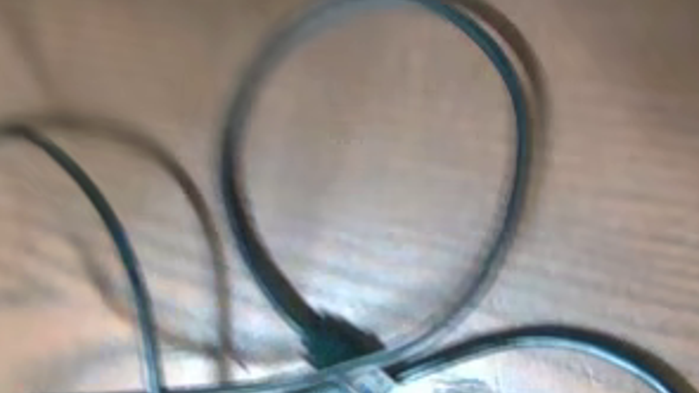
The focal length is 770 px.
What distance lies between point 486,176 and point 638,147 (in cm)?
4.4

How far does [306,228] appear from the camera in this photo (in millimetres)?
253

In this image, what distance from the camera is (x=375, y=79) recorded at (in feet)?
0.806

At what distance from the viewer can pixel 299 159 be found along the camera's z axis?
0.831 ft

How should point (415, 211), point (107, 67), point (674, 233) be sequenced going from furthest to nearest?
point (107, 67) > point (415, 211) > point (674, 233)

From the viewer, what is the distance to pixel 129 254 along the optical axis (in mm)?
271

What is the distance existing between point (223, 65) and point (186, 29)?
0.063 feet

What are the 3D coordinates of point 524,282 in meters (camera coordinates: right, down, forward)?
(0.053, 0.026, 0.234)

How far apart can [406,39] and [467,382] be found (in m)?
0.109

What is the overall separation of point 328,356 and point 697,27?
0.148 m

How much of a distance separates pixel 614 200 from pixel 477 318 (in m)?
0.054

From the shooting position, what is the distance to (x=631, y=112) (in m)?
0.226

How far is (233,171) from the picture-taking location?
26.0 cm

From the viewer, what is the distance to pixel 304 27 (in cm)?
25.2

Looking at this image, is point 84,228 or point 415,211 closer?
point 415,211

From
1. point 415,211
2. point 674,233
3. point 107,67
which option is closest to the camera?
point 674,233

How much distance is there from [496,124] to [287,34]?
2.92 inches

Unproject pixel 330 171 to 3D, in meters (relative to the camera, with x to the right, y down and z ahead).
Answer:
(-0.006, -0.008, 0.250)

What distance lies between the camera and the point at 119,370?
27.3cm

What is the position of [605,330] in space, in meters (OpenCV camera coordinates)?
(0.075, 0.039, 0.229)

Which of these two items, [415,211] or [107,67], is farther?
[107,67]

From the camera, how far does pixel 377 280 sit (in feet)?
0.810
